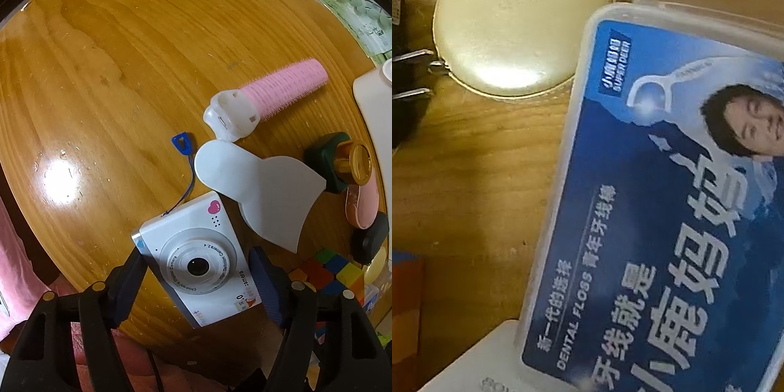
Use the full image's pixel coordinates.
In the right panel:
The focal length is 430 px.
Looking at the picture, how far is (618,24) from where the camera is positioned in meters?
0.087

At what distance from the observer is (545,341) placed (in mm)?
92

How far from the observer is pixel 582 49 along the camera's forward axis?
0.296 ft

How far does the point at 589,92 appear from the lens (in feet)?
0.290

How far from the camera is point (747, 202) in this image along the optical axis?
81mm

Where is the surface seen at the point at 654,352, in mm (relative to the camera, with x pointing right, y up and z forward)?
(15, -31, 85)

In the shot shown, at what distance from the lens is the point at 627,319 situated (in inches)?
3.41

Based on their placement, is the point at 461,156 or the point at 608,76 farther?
the point at 461,156

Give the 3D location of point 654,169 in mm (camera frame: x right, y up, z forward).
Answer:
(13, 5, 85)

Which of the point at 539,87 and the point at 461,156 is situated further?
the point at 461,156

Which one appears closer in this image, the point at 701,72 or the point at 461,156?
the point at 701,72

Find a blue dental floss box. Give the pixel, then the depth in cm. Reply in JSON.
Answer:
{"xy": [686, 237], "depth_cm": 8.4}

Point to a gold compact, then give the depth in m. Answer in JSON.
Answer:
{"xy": [524, 19], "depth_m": 0.110}

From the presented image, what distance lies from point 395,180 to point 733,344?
11.7cm

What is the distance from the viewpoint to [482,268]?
0.132 metres

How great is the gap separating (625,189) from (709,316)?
0.098 ft

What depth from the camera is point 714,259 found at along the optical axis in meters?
0.082

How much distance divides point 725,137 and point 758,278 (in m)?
0.027
